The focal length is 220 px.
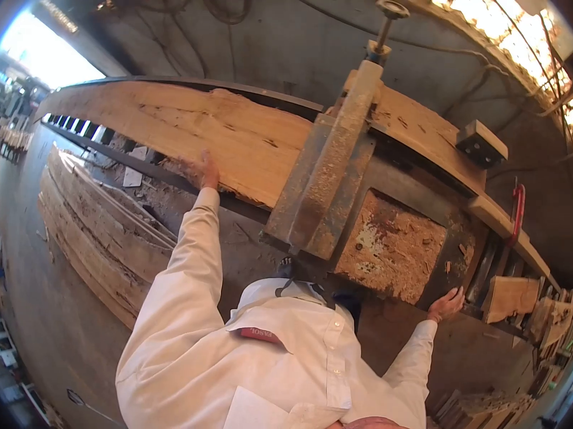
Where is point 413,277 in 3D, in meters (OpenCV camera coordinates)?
(0.398, 0.192, 0.584)

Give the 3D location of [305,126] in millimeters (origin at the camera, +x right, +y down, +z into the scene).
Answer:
(54, -250, 589)

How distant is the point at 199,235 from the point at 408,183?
0.616 meters

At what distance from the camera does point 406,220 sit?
0.604 m

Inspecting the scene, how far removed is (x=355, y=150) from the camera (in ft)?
1.846

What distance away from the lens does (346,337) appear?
38.0cm

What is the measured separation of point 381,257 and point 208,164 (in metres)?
0.564

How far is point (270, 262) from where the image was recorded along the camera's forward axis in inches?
60.21

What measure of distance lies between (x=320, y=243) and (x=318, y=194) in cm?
19.2

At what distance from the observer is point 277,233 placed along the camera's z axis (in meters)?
0.558

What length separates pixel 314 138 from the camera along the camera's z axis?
584 millimetres

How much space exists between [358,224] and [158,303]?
53.4cm

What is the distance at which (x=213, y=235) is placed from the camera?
1.560 feet

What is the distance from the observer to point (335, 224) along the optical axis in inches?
21.71

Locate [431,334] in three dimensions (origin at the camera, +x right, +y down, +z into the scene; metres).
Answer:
(0.414, 0.339, 0.455)

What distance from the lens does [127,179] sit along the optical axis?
175.0 centimetres

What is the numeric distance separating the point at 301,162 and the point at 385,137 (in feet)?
0.847

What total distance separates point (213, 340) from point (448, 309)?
2.247ft
